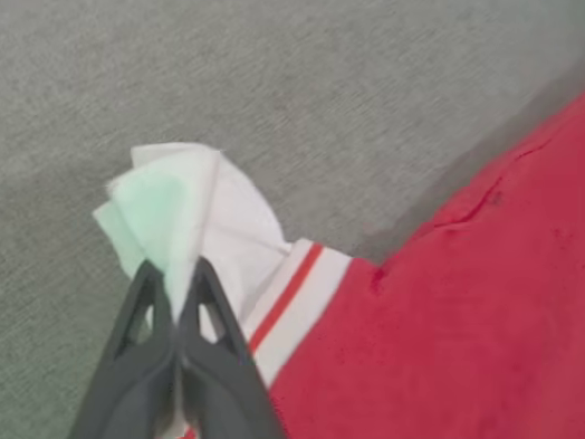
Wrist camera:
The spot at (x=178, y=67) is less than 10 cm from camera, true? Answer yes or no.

no

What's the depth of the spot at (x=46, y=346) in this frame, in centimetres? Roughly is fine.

16

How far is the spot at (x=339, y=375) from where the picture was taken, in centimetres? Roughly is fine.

19

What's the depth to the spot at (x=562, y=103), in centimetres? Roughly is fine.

29

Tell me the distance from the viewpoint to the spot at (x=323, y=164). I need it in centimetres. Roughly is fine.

22

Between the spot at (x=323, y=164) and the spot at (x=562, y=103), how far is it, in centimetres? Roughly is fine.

14

